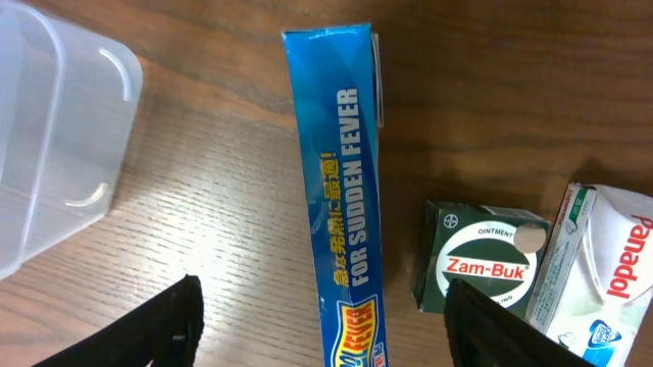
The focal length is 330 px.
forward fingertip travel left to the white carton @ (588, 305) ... 7 centimetres
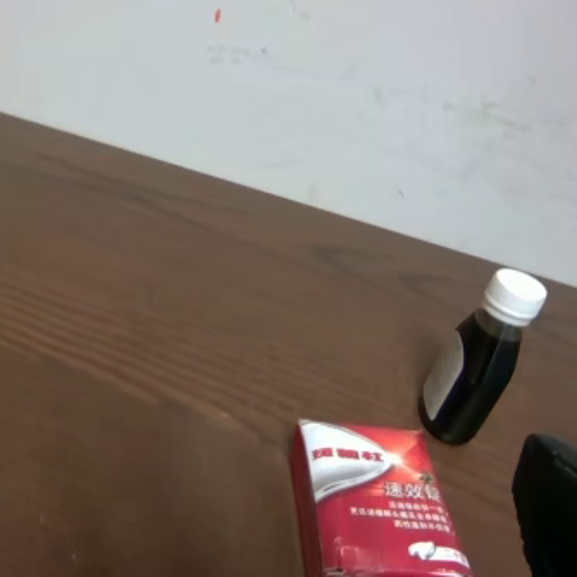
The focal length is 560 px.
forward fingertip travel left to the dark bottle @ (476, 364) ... 20 centimetres
